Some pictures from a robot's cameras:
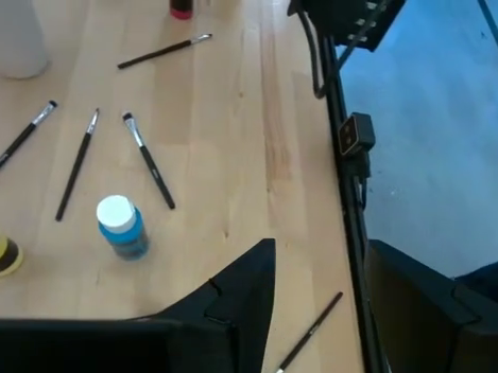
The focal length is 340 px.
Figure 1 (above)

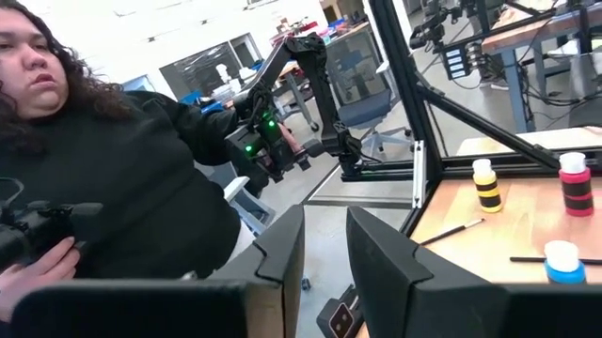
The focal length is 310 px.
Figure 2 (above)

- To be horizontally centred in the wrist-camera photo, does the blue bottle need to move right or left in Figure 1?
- Right
